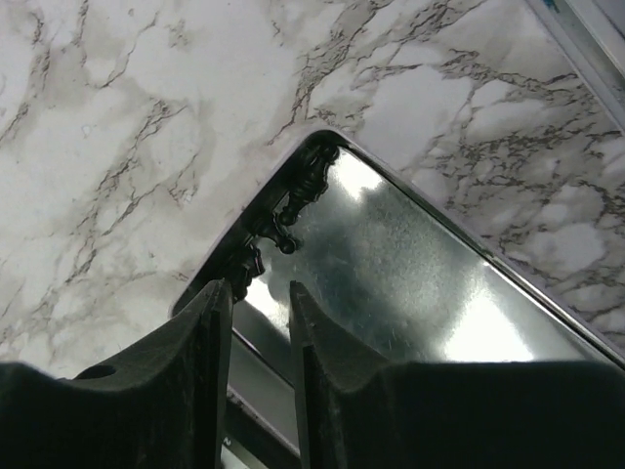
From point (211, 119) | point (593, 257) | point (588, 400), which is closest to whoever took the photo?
point (588, 400)

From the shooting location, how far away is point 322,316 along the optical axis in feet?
0.359

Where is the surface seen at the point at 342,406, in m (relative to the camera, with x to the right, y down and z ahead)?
(0.003, 0.019, 0.046)

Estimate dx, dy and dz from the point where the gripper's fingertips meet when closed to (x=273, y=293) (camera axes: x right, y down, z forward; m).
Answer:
(-0.002, 0.012, 0.078)

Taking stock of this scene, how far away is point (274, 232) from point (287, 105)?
0.220 ft

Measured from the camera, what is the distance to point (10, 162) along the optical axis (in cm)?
25.1

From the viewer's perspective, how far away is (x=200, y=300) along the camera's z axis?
0.388 ft

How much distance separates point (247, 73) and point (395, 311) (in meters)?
0.146

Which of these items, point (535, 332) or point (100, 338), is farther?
point (100, 338)

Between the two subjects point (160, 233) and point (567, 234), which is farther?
point (160, 233)

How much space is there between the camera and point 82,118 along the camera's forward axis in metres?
0.241

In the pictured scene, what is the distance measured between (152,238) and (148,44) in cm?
11.1

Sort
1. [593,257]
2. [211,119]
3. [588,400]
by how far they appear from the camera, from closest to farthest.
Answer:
[588,400] < [593,257] < [211,119]

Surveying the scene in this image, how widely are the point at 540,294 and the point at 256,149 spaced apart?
15.6cm

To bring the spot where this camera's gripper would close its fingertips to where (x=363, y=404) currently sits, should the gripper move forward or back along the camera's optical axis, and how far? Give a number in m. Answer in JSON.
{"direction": "back", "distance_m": 0.106}

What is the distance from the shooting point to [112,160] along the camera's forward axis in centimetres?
23.9

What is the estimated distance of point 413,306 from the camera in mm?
215

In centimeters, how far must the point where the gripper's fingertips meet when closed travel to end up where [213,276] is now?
7.4

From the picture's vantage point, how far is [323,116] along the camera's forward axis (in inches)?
8.63

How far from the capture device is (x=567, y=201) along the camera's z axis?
8.03 inches

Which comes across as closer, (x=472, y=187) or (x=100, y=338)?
(x=472, y=187)

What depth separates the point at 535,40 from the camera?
203mm

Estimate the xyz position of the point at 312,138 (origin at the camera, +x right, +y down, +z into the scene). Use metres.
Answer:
(0.000, -0.045, 0.199)

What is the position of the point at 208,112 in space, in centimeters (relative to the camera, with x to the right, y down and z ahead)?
(-5.7, -6.7, 22.9)

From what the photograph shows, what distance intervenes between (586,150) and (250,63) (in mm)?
167

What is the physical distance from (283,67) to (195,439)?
189 millimetres

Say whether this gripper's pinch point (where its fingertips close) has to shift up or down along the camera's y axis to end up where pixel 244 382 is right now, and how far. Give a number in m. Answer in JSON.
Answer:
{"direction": "down", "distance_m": 0.063}
